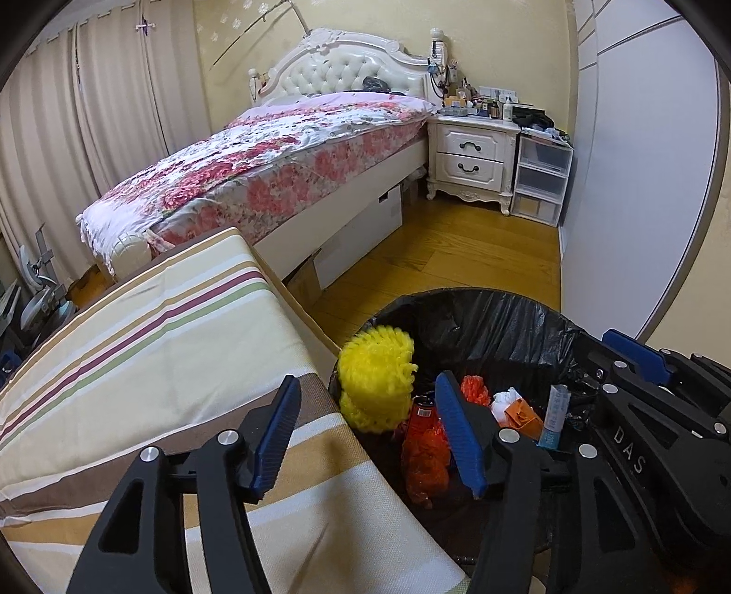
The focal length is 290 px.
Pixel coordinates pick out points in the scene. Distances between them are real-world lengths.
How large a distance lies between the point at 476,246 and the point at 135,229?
135.6 cm

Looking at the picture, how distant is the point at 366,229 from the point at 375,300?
0.35 metres

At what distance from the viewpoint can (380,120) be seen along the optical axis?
42.27 inches

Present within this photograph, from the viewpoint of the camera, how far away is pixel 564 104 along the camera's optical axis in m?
1.18

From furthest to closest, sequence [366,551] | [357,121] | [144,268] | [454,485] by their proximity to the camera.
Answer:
[357,121], [144,268], [454,485], [366,551]

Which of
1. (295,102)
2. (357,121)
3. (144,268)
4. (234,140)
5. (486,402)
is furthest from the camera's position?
(295,102)

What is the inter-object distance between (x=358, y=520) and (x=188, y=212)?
645 millimetres

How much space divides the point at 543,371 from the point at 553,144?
1.53 meters

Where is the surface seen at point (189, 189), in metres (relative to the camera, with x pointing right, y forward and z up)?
(-0.409, 0.544, 0.257)

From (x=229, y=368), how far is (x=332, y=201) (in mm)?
895

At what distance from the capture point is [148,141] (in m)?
1.84

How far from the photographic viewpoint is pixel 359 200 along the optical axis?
112.7 centimetres

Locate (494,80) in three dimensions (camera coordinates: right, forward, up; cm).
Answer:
(84.6, 134.5, 144.5)

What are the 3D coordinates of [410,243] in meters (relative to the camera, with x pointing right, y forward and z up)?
(0.224, 1.389, 0.267)

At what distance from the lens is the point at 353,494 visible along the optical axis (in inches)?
4.17

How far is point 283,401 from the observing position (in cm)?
9.3

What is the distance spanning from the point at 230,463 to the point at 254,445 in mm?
10

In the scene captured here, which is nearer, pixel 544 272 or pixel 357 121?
pixel 357 121

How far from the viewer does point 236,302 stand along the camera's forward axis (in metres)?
0.21

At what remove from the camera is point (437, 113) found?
1.43 metres

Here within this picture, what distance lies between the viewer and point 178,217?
50.8cm

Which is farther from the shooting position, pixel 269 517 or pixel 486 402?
pixel 486 402

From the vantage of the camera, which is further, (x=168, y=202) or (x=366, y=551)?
(x=168, y=202)
